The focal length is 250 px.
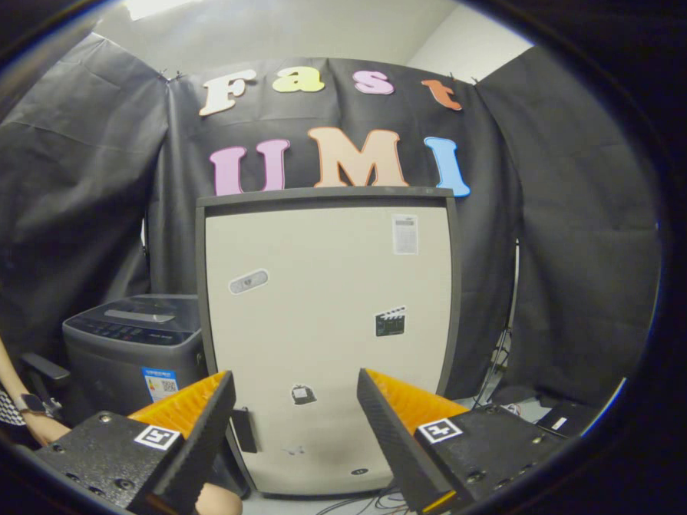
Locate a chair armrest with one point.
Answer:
(46, 366)

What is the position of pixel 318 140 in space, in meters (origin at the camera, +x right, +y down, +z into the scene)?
(-0.070, -0.471, 0.788)

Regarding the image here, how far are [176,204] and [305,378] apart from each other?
780 millimetres

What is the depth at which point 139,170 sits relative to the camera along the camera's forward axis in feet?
1.943

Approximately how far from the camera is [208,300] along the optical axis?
283 mm

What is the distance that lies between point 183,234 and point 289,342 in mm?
672

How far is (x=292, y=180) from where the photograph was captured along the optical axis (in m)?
0.793

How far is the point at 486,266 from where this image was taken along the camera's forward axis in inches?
33.64

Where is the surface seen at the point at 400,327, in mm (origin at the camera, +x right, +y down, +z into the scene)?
(75, 100, 306)

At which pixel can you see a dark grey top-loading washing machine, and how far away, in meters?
(131, 354), 0.253 meters

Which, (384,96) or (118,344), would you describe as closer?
(118,344)

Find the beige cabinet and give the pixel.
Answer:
(331, 331)

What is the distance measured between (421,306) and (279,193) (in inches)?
9.49

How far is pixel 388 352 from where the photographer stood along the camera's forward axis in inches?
11.93

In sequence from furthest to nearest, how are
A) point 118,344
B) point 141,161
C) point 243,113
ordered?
point 243,113 > point 141,161 > point 118,344

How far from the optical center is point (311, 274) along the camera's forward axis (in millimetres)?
299

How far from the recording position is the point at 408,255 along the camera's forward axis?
0.311 m

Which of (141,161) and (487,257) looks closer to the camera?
(141,161)

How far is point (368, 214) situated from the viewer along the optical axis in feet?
1.009

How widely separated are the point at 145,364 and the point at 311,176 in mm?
755
